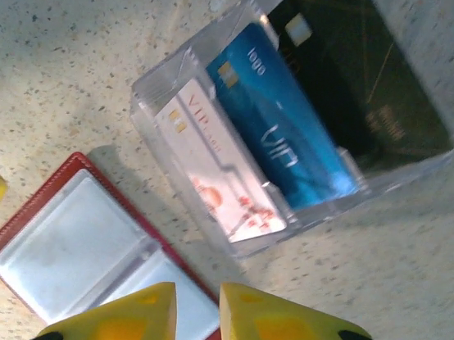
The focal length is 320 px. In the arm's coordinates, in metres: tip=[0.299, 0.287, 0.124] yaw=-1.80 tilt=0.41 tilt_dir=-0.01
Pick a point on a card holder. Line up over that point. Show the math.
Card holder: at (78, 249)
Spot straight below the gripper: (213, 223)
Gap right in the image ~ -0.088 m
Gap up in the image ~ -0.016 m
Image right, in the arm's axes = (cos(yaw), sin(yaw)) = (cos(-1.80), sin(-1.80)) = (-0.227, -0.974)
Image up, in the arm's axes = (-sin(yaw), cos(yaw)) = (0.974, -0.227)
Move = gap right * image right + gap up * image up = -0.088 * (-0.227, -0.974) + (-0.016) * (0.974, -0.227) = (0.004, 0.089) m
Target = tip + move = (0.299, 0.287) + (0.004, 0.089) = (0.303, 0.376) m
Distance to move = sqrt(0.004**2 + 0.089**2) = 0.089 m
Already lined up (within 0.02 m)? 0.089 >= 0.02, so no
